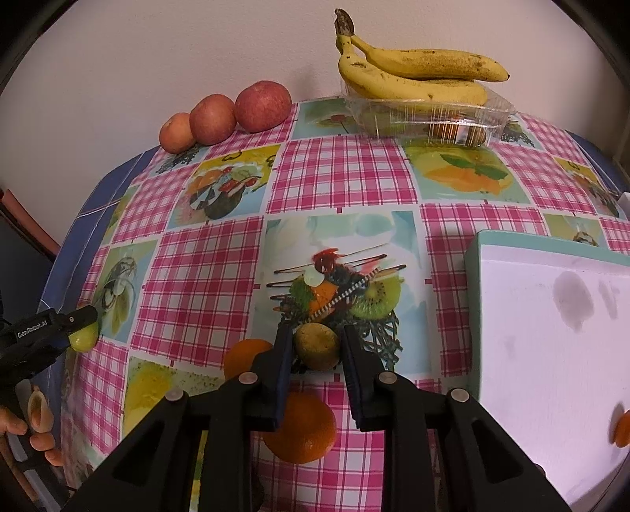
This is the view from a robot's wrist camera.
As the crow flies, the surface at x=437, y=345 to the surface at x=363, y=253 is 7.8 centimetres.
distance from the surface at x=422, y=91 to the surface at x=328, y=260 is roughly 17.9 centimetres
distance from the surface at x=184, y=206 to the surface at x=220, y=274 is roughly 11.0 centimetres
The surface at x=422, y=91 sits 15.8 centimetres from the camera.
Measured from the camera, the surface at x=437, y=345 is 12.4 centimetres away.
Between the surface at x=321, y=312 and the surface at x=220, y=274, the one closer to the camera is the surface at x=321, y=312.
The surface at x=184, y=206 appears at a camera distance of 22.8 centimetres.
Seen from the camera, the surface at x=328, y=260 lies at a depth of 16.5 centimetres.
